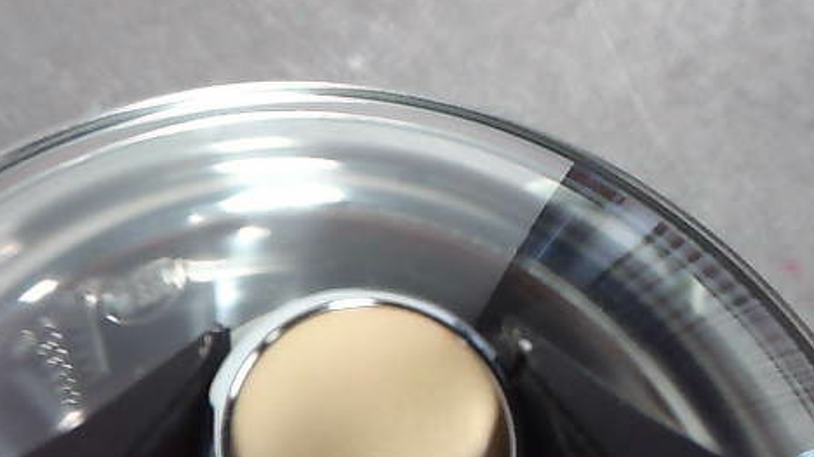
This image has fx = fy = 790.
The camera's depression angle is 52°.
